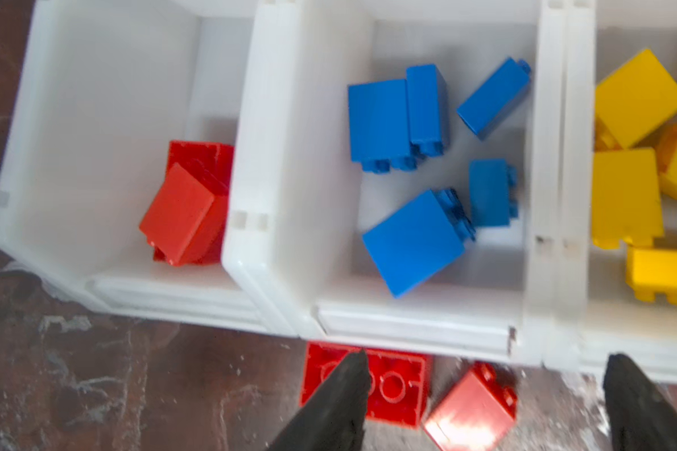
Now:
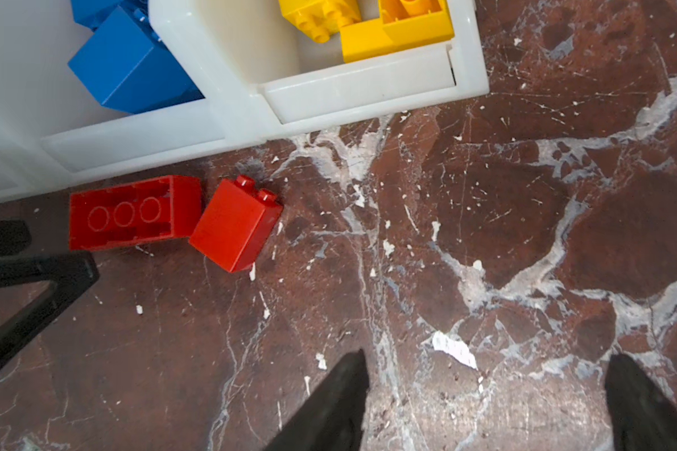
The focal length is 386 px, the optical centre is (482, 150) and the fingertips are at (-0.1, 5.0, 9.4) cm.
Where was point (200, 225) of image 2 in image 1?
[437, 416]
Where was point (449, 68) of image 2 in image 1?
out of view
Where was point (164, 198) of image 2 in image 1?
[412, 381]
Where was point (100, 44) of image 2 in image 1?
[403, 225]
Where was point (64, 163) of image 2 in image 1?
[323, 325]
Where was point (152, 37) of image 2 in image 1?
[459, 230]
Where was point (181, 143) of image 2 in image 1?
[455, 342]
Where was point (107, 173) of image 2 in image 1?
[357, 342]
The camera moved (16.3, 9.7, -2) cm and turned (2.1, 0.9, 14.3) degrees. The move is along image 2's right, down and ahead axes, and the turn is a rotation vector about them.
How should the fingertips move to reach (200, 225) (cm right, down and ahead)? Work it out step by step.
In image 1: (437, 416)
Lens distortion: small
With the camera's turn undone = (437, 416) rotated by (-2.1, -0.9, -14.3) degrees = (500, 441)
Disparity in x = 500 − 200 = 300 px
Pixels from centre = 500 − 482 = 18 px
Depth = (focal length × move right − pixels from centre × move ahead) ÷ disparity = (386 × 16.3 − 18 × (-2)) ÷ 300 = (6291.8 − (-36)) ÷ 300 = 6327.8 ÷ 300 = 21.1 cm
Right of the camera ≈ -15.4 cm
Down from the camera ≈ 3.8 cm
Offset = (right, down, depth) − fingertips = (-15.4, 3.8, 21.1) − (-0.1, 5.0, 9.4) = (-15.3, -1.2, 11.7) cm
If I closed now, would that point be between the fingertips? no
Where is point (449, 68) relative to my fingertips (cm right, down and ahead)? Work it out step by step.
In image 1: out of view, so can't triangulate
Depth ≈ 18.3 cm
Right of the camera ≈ -1.6 cm
Down from the camera ≈ -3.6 cm
Offset = (right, down, depth) − fingertips = (-1.6, -3.6, 18.3) − (-0.1, 5.0, 9.4) = (-1.5, -8.6, 8.9) cm
If I closed now, would that point be between the fingertips? no
